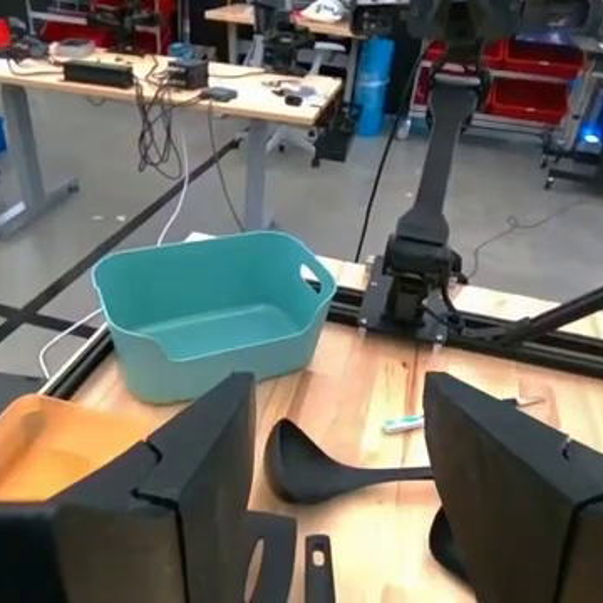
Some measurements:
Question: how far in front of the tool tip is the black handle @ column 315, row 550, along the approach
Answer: Around 27.5 centimeters to go.

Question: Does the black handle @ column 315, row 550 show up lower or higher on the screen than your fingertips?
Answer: The black handle @ column 315, row 550 is lower in the image.

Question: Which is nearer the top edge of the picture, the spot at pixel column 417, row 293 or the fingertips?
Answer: The spot at pixel column 417, row 293 is nearer the top of the picture than the fingertips.

